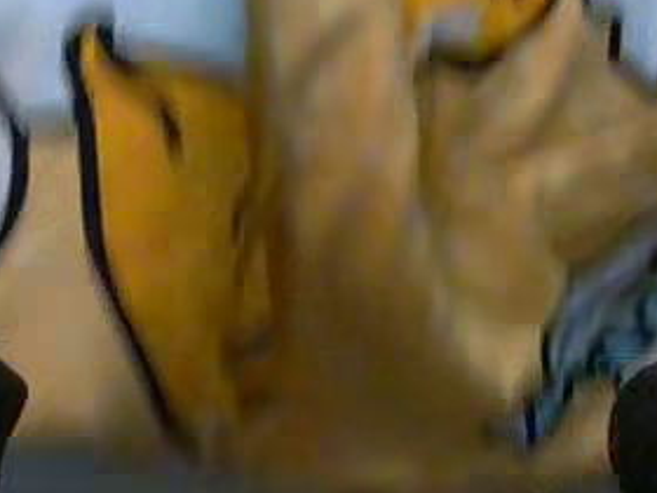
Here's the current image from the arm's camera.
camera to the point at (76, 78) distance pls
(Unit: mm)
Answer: 275mm
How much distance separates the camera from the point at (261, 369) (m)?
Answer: 0.354m
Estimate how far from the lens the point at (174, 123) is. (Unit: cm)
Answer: 27.9cm
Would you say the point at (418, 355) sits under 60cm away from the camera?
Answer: Yes
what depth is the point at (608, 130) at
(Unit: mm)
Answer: 423mm
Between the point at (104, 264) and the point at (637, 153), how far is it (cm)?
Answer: 26.1cm
